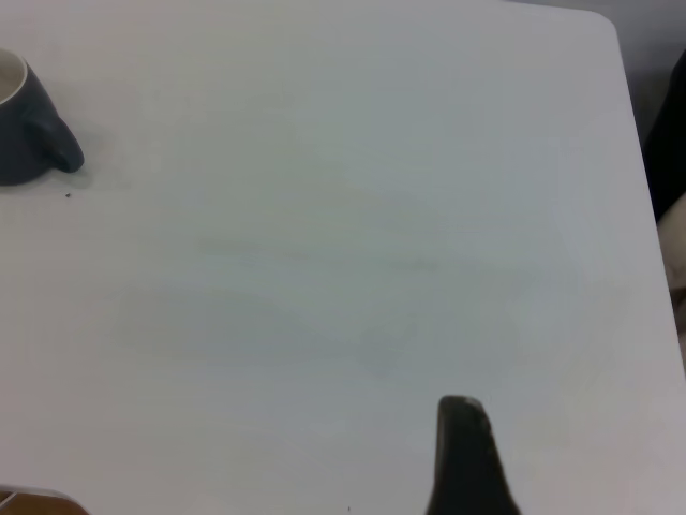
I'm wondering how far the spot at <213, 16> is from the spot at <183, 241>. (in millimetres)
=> Estimated: 280 millimetres.
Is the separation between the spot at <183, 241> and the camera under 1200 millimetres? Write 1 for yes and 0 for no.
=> 1
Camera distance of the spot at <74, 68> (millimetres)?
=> Its depth is about 637 millimetres.
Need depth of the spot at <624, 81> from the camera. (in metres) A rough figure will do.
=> Around 0.67 metres.
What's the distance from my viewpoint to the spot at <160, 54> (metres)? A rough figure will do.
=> The spot at <160, 54> sits about 0.65 metres away.
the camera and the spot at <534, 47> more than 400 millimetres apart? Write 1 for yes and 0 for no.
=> 1
